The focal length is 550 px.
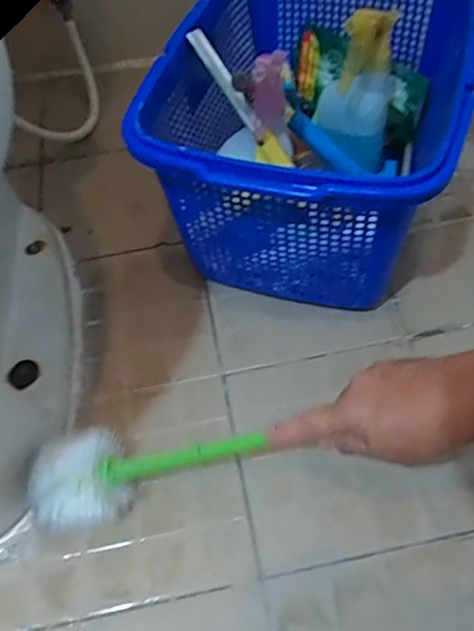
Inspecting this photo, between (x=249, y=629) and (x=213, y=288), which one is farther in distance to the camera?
(x=213, y=288)

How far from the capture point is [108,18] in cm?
112.7

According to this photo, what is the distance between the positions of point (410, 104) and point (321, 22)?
6.39 inches

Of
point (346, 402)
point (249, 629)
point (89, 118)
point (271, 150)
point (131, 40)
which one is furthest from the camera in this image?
point (131, 40)

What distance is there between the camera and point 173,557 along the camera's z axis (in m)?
0.483

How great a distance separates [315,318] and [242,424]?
5.68 inches

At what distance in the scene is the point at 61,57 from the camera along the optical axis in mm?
868

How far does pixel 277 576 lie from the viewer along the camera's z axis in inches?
18.45

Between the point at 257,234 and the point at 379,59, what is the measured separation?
263mm

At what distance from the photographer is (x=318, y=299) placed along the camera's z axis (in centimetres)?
60.7

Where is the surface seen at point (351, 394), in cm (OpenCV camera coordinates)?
(8.4, 5.9, 40.6)

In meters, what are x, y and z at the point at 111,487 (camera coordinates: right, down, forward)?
(-0.107, 0.148, 0.478)

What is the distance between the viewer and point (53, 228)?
720mm

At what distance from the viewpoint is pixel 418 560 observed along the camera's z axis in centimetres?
46.2

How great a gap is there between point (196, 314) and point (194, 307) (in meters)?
0.011

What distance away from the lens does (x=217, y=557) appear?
0.481 metres

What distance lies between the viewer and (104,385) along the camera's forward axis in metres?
0.584

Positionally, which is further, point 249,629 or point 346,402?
point 249,629

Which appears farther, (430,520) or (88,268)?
(88,268)

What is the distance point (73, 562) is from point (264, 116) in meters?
0.472

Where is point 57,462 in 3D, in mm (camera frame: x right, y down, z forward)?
(-151, 124, 472)

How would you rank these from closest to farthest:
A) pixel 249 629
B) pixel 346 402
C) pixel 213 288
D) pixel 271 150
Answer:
pixel 346 402, pixel 249 629, pixel 271 150, pixel 213 288

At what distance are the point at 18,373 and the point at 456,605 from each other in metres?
0.450
